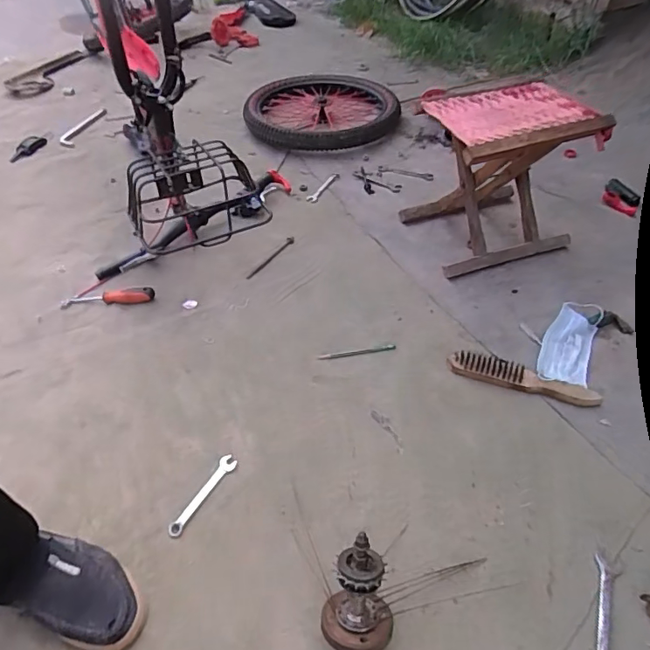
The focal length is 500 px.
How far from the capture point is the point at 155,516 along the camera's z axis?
0.749 metres

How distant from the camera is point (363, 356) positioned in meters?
0.949

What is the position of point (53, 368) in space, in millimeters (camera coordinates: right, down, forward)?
(-530, 84, 973)

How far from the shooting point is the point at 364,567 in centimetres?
58.6

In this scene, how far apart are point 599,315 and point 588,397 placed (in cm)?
19.0

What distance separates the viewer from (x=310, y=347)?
0.965 m

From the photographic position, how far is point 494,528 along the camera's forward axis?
727 mm

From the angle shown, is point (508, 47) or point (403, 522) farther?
point (508, 47)

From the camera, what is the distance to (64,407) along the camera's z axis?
900 millimetres

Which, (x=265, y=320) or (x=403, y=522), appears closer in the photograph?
(x=403, y=522)

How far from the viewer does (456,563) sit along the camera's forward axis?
0.693 metres

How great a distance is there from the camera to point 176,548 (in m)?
0.724

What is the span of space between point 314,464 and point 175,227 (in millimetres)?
687

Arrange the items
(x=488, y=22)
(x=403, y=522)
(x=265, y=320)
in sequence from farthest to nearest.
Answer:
1. (x=488, y=22)
2. (x=265, y=320)
3. (x=403, y=522)

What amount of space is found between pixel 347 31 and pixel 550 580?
80.78 inches

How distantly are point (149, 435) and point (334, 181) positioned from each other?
0.826 m

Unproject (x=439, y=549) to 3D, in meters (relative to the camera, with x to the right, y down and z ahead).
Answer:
(0.162, 0.319, 0.709)

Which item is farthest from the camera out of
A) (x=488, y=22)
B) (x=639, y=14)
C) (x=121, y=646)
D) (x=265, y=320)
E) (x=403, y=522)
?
(x=488, y=22)

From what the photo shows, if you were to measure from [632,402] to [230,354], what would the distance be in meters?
0.721

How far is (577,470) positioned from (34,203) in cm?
143.8

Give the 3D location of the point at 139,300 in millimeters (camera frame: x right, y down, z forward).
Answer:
(-396, -53, 1063)

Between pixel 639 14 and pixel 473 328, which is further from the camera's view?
pixel 639 14

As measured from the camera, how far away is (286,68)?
76.17 inches
